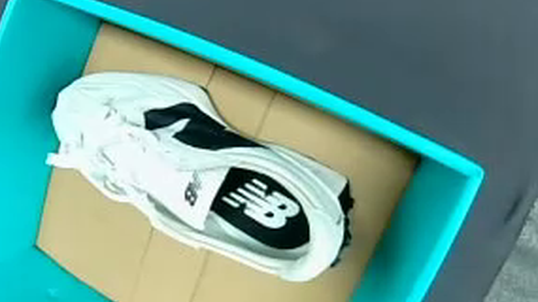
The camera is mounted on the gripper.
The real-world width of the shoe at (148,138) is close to 92 mm.
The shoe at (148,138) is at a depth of 267 mm.
